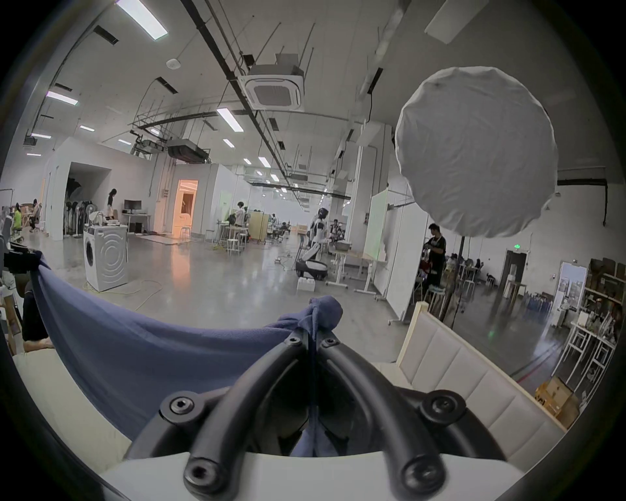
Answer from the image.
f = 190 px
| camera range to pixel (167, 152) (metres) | 5.00 |
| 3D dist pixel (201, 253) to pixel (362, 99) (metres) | 5.64 |
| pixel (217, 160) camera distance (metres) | 6.40 |
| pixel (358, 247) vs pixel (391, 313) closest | pixel (391, 313) |
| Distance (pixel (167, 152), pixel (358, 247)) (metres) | 7.89 |
